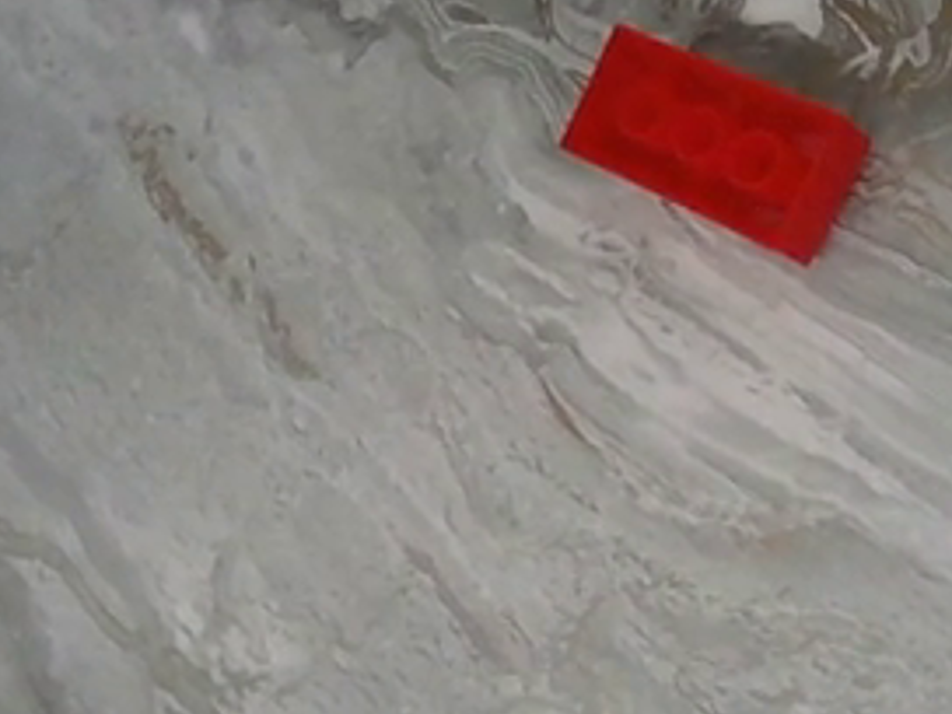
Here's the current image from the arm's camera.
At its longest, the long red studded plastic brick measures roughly 66 mm.
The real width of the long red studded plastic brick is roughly 31 mm.
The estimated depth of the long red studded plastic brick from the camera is 300 mm.
